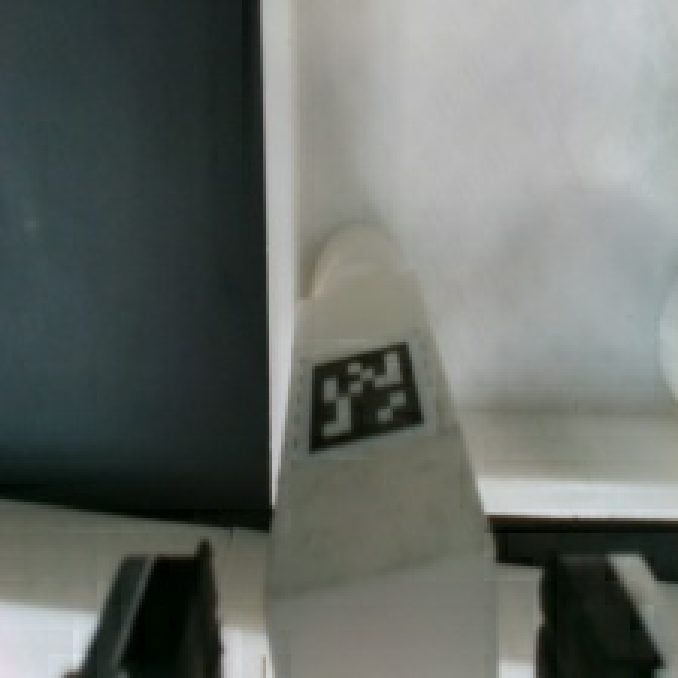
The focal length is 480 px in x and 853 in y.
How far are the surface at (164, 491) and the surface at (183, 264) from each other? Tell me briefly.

Around 0.048 m.

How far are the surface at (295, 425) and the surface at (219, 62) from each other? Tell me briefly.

Around 0.082 m.

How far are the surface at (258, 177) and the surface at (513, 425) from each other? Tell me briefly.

Around 0.097 m.

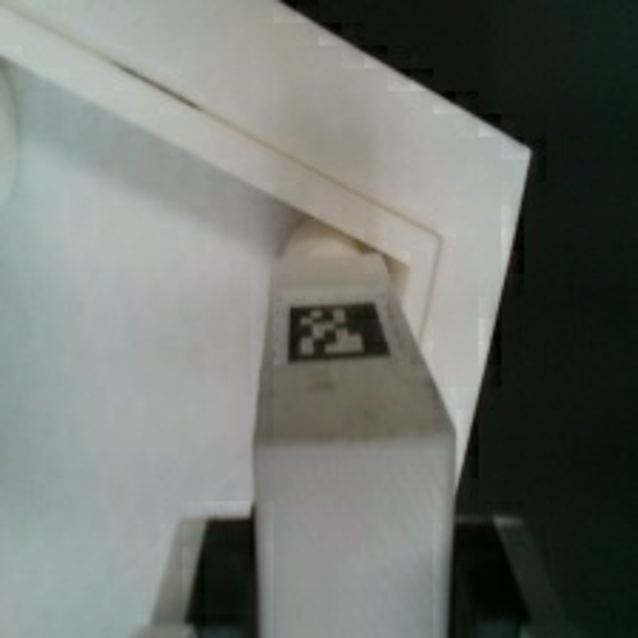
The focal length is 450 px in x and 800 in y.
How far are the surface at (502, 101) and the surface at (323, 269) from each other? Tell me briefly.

Around 0.081 m.

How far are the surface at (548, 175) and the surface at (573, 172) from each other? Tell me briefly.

Around 0.010 m.

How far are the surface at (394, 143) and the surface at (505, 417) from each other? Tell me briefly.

Around 0.085 m.

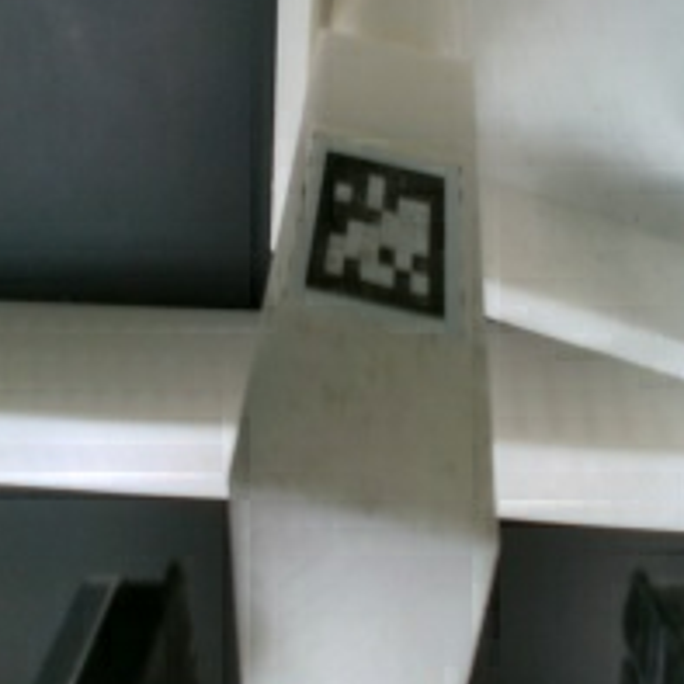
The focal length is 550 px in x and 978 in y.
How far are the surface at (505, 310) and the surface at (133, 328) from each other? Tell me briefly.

Around 0.123 m.

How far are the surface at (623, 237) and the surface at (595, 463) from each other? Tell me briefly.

Around 0.037 m.

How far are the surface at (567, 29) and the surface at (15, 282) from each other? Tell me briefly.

Around 0.184 m.

